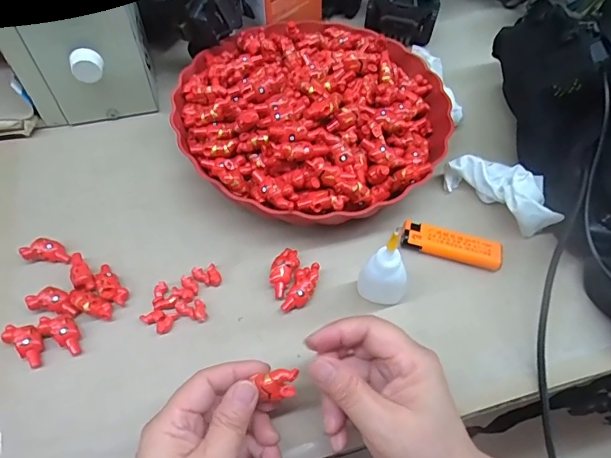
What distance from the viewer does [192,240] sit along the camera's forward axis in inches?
14.46

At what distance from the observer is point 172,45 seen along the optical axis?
0.519 m

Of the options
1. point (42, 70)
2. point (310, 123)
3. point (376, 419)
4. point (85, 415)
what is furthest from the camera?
point (42, 70)

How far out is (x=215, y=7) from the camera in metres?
0.416

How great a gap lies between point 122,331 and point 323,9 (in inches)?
16.96

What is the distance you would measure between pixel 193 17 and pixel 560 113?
0.332 meters

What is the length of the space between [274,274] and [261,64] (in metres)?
0.204

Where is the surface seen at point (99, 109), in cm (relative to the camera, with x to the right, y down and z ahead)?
(-20.2, -11.7, 43.5)

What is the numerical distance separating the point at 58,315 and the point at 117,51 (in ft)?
0.763

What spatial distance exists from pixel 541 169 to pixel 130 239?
35.5 cm

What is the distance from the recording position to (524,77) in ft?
1.280

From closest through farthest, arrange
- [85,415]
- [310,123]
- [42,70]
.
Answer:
1. [85,415]
2. [310,123]
3. [42,70]

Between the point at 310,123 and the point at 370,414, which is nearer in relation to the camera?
the point at 370,414

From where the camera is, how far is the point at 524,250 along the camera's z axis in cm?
36.9

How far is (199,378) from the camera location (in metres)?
0.264

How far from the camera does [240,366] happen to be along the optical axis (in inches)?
10.78

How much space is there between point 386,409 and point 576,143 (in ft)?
0.880

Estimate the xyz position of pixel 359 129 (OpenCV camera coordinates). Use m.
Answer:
(0.044, -0.082, 0.365)

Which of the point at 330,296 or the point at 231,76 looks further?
the point at 231,76

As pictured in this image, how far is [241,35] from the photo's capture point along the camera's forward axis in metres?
0.441

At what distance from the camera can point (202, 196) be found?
0.389 m

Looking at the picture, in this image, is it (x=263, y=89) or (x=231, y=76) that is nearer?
(x=263, y=89)

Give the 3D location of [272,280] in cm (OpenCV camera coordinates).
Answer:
(-2.5, 3.9, 34.1)
